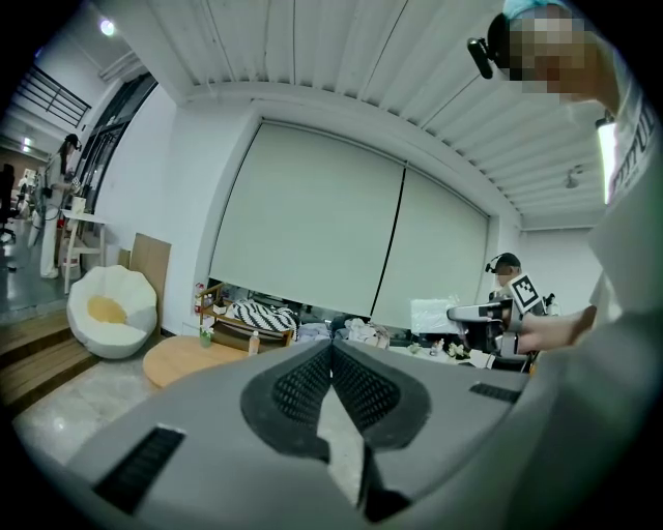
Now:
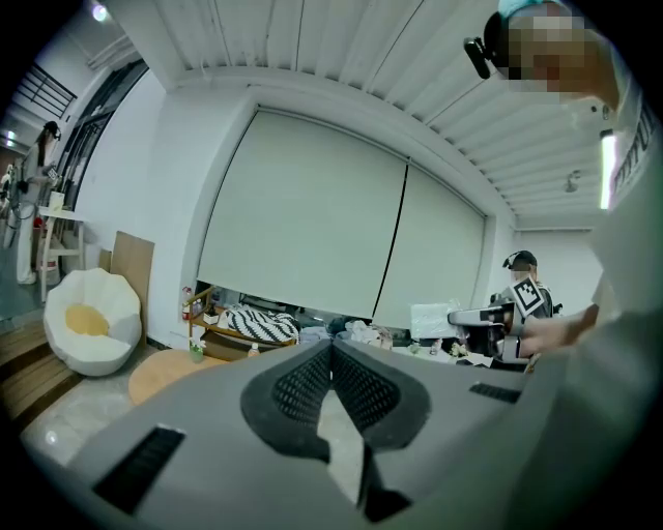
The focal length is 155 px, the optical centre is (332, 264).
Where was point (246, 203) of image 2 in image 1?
[253, 208]
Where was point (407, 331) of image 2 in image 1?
[408, 331]
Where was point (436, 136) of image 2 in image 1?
[432, 138]
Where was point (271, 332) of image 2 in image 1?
[271, 322]
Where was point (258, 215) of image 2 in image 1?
[264, 220]
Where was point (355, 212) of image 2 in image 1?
[353, 215]
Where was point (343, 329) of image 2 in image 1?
[342, 326]
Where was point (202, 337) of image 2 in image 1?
[211, 326]
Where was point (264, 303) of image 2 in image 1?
[270, 301]
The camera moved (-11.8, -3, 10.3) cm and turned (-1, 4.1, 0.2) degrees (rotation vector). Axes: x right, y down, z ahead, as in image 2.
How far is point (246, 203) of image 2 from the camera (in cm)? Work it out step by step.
Same point in image 1: (253, 208)
Lens distortion: too large to triangulate
Estimated depth ~ 122.4 cm
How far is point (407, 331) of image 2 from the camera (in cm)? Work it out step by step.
Same point in image 1: (408, 331)
Lens distortion: too large to triangulate
Estimated depth ~ 198.8 cm
